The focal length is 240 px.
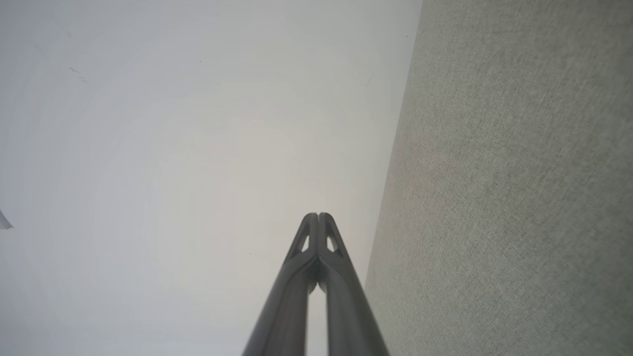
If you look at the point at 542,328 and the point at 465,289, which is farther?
the point at 465,289

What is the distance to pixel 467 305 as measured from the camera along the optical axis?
7.47 inches

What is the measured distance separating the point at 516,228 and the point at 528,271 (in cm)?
2.5

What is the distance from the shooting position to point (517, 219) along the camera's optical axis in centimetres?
14.7

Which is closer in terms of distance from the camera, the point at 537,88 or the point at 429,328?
the point at 537,88

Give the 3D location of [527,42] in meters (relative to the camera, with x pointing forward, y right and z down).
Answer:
(0.139, 0.127, -0.081)

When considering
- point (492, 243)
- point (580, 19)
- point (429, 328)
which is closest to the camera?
point (580, 19)

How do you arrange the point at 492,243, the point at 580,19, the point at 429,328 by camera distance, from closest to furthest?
the point at 580,19 < the point at 492,243 < the point at 429,328

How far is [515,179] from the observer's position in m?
0.149

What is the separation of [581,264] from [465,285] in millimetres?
93

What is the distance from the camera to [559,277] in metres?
0.122

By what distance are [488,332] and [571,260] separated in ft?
0.283

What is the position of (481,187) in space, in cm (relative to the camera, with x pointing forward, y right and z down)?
(17.6, 12.2, 0.6)

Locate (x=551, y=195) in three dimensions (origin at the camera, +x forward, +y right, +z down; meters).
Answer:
(0.126, 0.126, 0.009)

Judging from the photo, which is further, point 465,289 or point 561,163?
point 465,289

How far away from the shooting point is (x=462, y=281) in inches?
7.74

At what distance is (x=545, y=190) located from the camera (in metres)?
0.129

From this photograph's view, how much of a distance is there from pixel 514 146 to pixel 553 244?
60 mm

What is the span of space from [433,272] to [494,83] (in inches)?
6.94

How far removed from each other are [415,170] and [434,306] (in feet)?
0.475

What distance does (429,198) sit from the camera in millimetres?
250

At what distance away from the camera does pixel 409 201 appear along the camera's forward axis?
0.305 m

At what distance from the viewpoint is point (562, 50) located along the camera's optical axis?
0.119 meters
